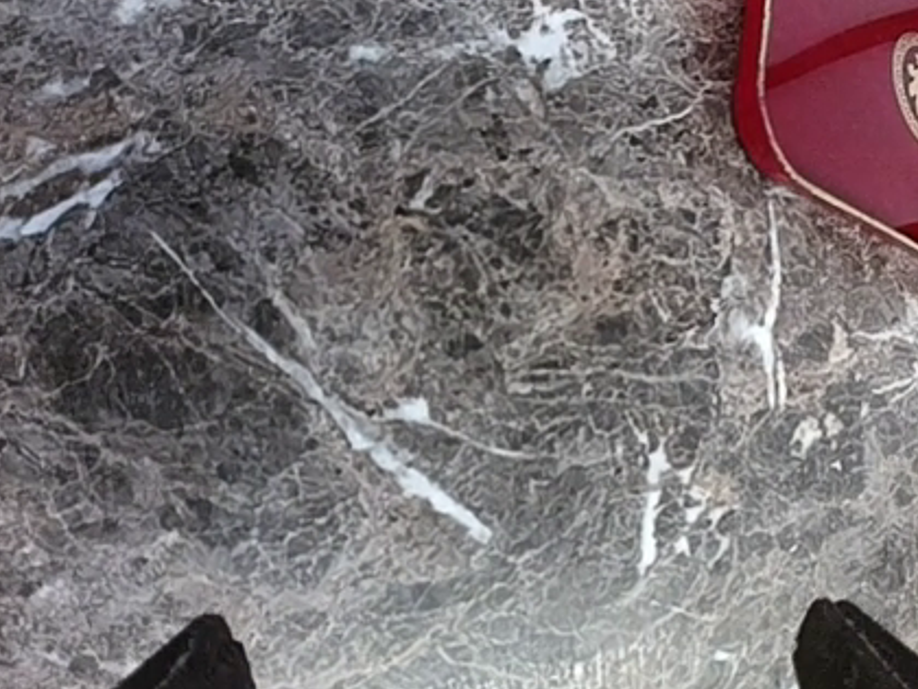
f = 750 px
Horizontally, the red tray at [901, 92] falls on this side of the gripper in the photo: right
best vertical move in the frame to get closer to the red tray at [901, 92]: up
